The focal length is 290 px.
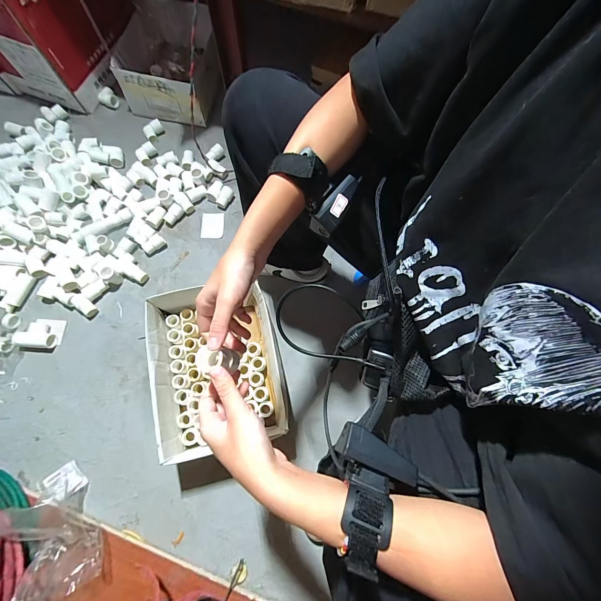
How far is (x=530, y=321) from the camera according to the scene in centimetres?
19.0

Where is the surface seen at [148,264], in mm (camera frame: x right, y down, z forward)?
(-368, -89, 699)

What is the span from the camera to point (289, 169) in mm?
286

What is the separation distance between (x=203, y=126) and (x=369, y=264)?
678mm

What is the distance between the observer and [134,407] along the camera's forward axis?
24.18 inches

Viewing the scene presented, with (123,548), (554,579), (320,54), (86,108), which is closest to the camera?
(554,579)

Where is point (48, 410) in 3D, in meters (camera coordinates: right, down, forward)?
(-0.517, 0.225, 0.598)

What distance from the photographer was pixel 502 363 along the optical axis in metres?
0.214

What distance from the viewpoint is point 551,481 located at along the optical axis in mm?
196

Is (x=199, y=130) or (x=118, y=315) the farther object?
(x=199, y=130)

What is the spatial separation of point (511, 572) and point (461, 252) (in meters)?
0.229

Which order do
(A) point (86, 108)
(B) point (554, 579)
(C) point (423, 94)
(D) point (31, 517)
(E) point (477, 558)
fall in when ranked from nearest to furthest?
(B) point (554, 579) → (E) point (477, 558) → (C) point (423, 94) → (D) point (31, 517) → (A) point (86, 108)

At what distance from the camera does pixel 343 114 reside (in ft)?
0.938

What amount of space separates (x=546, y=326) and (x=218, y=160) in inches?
31.06

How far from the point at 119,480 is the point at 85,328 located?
0.323m

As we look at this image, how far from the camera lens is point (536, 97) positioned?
0.169m

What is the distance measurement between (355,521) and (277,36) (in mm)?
751

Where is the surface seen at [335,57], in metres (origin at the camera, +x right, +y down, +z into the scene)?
(0.071, -0.505, 0.590)

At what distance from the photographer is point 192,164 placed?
0.722 meters

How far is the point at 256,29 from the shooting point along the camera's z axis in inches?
20.38

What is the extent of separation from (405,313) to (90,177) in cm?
78.7

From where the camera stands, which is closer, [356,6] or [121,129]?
[356,6]

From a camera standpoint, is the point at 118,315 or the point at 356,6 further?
the point at 118,315
